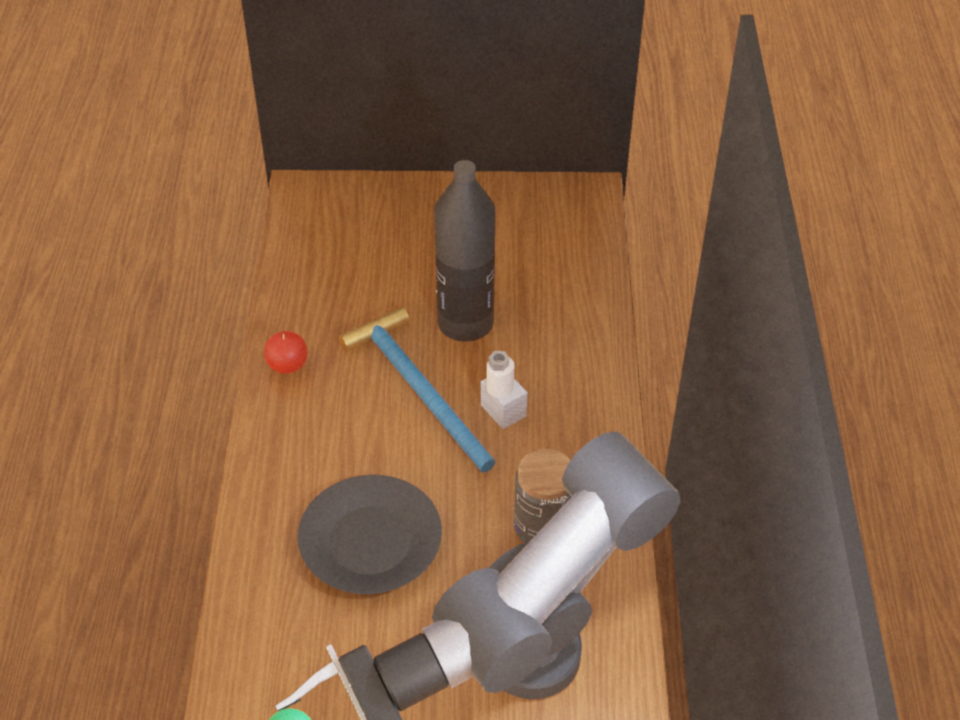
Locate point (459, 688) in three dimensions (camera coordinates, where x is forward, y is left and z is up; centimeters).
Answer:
(177.8, 2.6, -41.2)

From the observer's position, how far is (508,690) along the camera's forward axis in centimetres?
176.3

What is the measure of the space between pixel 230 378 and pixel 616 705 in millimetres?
1723

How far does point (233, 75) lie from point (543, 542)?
273.2 cm

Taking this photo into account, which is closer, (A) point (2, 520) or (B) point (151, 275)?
(A) point (2, 520)

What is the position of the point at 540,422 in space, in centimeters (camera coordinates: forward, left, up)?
(206.4, -8.8, -9.1)

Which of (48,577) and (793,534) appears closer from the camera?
(793,534)

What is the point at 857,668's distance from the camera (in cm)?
149.6

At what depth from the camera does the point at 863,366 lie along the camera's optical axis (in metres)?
3.296

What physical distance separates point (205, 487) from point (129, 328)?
527 mm

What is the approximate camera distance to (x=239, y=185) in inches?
146.10

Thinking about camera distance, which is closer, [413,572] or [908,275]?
[413,572]

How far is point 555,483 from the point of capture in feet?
6.016

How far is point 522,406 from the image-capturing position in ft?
6.713

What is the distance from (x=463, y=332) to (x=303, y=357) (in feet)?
0.806

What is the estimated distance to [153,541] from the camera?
296.6 cm

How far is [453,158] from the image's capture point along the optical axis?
241.1cm
